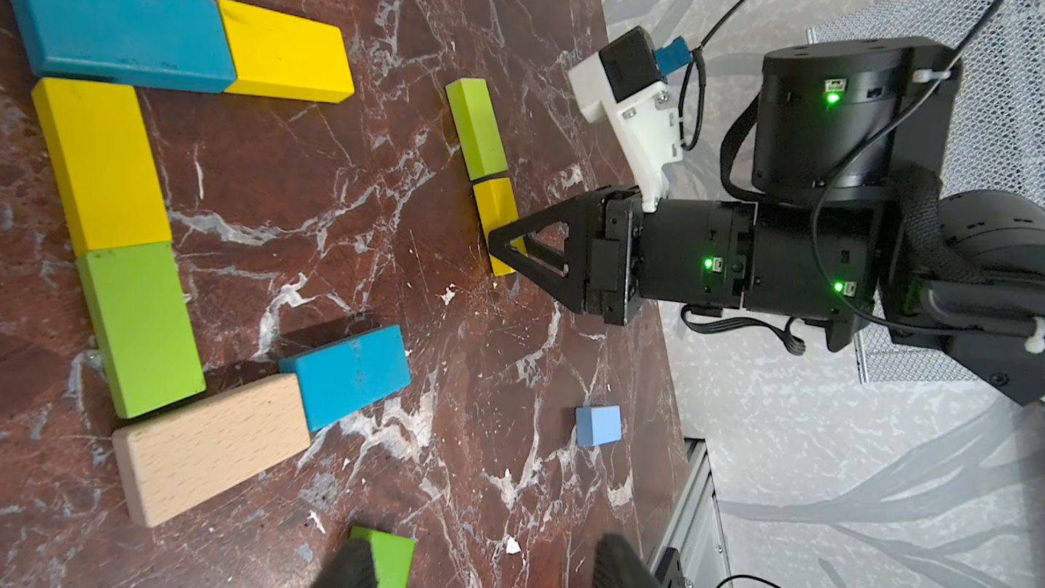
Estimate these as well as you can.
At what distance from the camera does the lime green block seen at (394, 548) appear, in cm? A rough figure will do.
22 centimetres
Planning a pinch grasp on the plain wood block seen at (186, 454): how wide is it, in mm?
30 millimetres
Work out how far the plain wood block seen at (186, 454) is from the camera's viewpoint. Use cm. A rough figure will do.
16 centimetres
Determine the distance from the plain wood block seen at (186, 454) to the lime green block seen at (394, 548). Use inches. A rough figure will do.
4 inches
